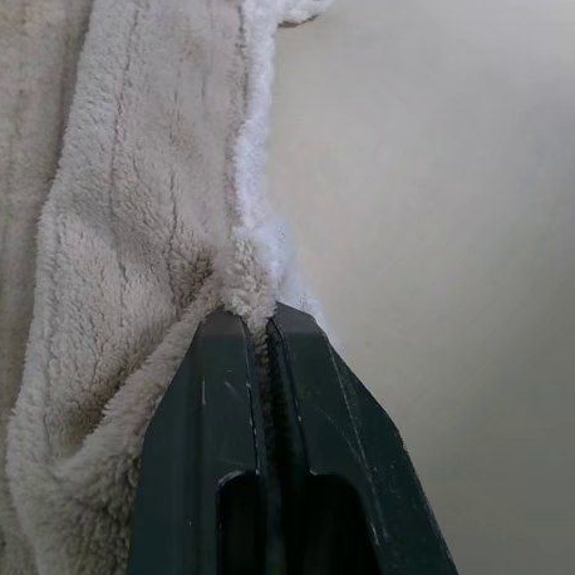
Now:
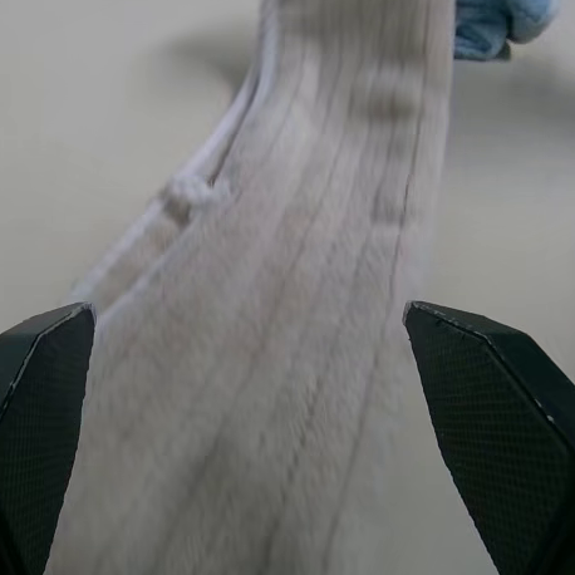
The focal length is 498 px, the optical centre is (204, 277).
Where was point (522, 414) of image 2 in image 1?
on the gripper
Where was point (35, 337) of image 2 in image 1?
on the gripper
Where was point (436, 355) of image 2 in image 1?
on the gripper
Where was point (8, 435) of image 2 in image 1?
on the gripper
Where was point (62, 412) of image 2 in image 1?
on the gripper
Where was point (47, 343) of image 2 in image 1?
on the gripper
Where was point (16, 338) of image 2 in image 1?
on the gripper
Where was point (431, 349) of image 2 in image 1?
on the gripper
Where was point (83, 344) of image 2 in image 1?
on the gripper
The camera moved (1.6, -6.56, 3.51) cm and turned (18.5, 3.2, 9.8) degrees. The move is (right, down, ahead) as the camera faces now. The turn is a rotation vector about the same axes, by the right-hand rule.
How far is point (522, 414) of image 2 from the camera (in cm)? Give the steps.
Match in image 1: it moves with the camera, so can't triangulate
Depth by eye ≈ 6.6 cm
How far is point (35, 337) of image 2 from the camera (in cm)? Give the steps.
Match in image 1: it moves with the camera, so can't triangulate
Depth by eye ≈ 7.5 cm
